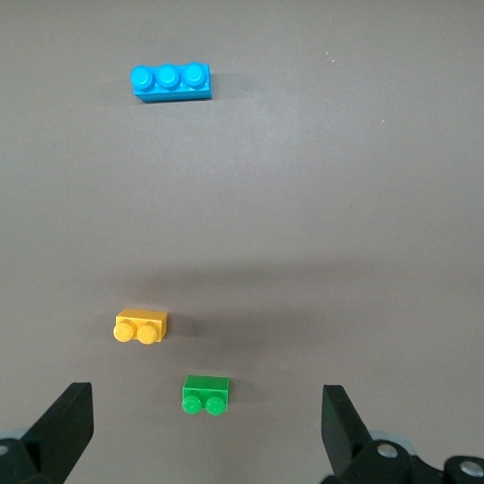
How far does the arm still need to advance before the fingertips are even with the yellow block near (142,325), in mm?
That'd be 347 mm.
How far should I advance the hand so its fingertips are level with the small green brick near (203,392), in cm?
Something like 35.5 cm.
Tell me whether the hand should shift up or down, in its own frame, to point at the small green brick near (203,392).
Go down.
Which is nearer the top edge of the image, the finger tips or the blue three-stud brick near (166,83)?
The blue three-stud brick near (166,83) is nearer the top of the image than the finger tips.
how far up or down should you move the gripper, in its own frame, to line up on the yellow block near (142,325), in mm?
Move the gripper 73 mm down.
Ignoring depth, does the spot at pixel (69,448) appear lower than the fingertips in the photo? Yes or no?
Yes.
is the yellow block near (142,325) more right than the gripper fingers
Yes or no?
no
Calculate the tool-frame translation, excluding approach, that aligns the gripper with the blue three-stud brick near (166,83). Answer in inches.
Move 2.7 in left and 9.0 in up.
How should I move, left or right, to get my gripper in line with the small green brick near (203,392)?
Left.
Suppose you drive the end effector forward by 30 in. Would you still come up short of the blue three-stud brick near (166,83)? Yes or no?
no
